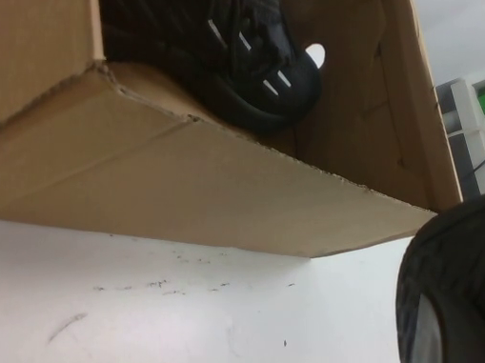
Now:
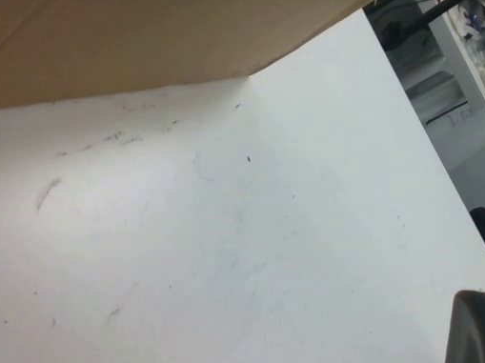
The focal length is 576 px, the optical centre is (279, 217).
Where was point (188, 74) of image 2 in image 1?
[252, 242]
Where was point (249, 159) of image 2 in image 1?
[285, 344]
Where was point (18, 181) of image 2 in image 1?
[42, 305]
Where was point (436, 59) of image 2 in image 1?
out of view
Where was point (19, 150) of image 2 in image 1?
[57, 273]
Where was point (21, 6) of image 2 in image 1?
[112, 144]
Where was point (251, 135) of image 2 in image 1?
[295, 319]
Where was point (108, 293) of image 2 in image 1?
out of view
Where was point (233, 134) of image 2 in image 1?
[278, 313]
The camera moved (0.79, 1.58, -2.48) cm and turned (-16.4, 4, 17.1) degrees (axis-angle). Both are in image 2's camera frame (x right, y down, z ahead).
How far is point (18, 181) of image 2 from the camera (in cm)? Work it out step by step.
Match in image 1: (42, 305)
Lens distortion: small
Without the rotation = (42, 305) rotated by (16.4, -4, -17.1) degrees = (12, 214)
Disparity in y = 214 - 181 = 33 px
Pixels from centre = 214 - 217 = -3 px
Depth = (focal length * move down - pixels from centre * move ahead) / disparity = (576 * 1.58 - (-3) * (-2.48)) / 33 = (910.08 - 7.44) / 33 = 902.64 / 33 = 27.4 cm
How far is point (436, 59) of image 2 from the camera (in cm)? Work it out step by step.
Match in image 1: out of view, so can't triangulate
Depth by eye ~ 245.0 cm
